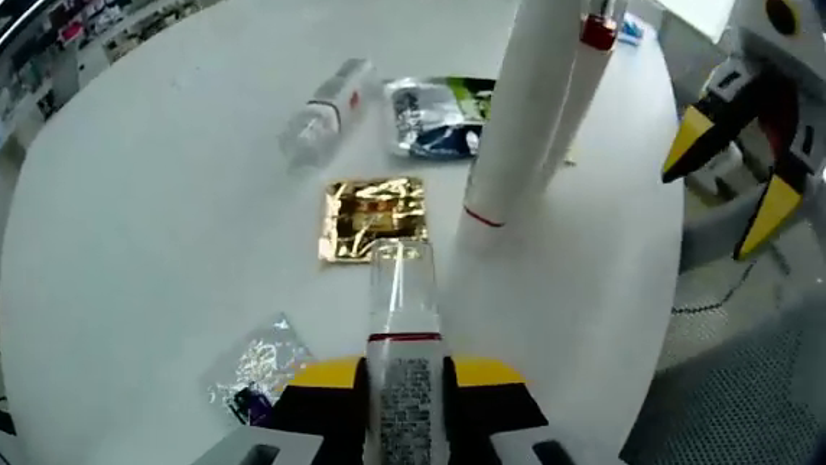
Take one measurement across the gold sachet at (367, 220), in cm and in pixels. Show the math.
Actual size ≈ 6.4 cm
Edge pixels: (322, 223), (424, 218)
Size in pixels = √((424 - 322)² + (223 - 218)²) = 102 px
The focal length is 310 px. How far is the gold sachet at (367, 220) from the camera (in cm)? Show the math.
Distance = focal length × actual size / size in pixels = 310 × 6.4 / 102 = 19.5 cm
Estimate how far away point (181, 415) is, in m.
0.116
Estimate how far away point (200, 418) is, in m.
0.117
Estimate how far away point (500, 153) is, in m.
0.113
